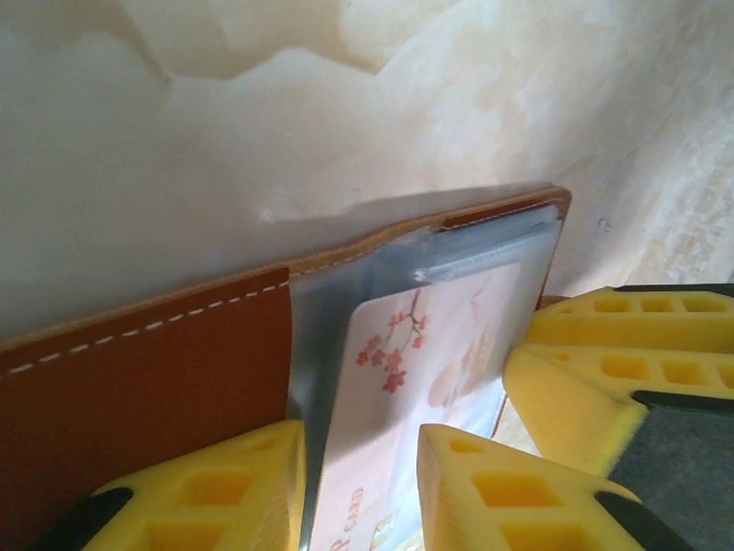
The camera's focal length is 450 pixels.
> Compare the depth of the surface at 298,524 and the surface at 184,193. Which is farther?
surface at 298,524
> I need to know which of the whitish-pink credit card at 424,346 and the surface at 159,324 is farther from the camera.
whitish-pink credit card at 424,346
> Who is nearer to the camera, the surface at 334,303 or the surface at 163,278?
surface at 163,278
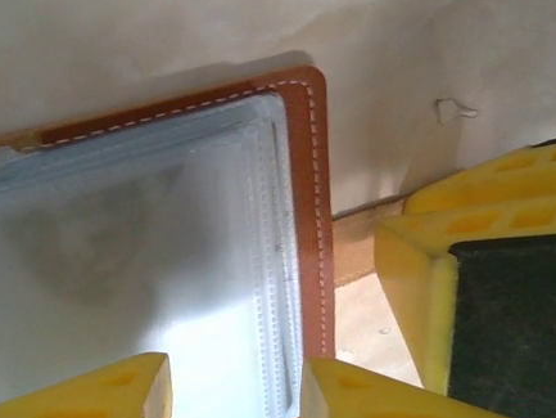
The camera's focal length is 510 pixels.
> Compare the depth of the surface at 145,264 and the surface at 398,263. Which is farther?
surface at 398,263
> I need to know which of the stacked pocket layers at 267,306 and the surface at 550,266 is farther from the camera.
stacked pocket layers at 267,306
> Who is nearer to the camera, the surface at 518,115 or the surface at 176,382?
surface at 176,382
